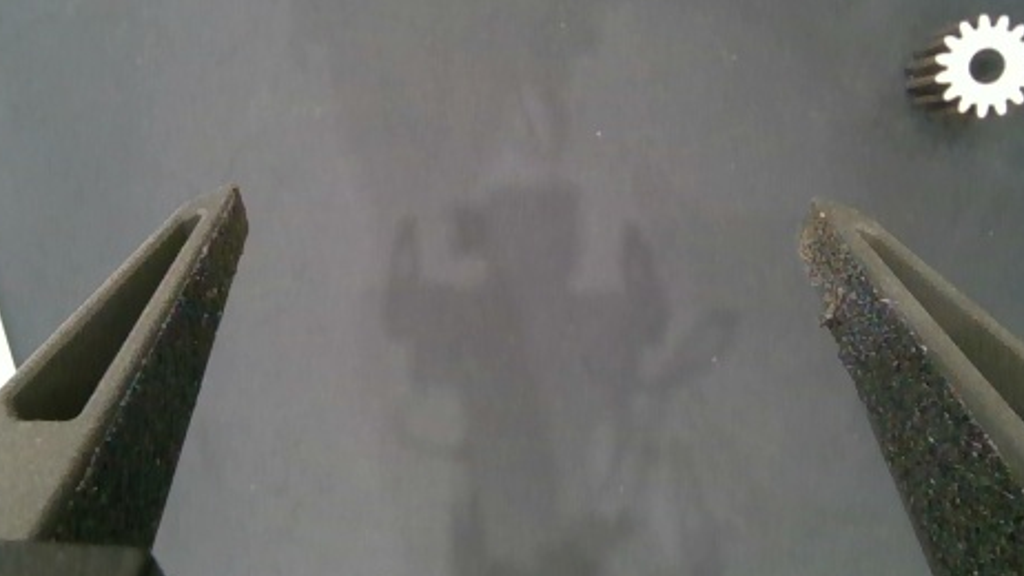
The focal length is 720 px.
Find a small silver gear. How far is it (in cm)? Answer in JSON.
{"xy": [974, 72], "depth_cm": 31.8}
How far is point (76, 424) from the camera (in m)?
0.08
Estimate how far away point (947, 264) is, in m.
0.34
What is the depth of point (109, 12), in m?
0.35
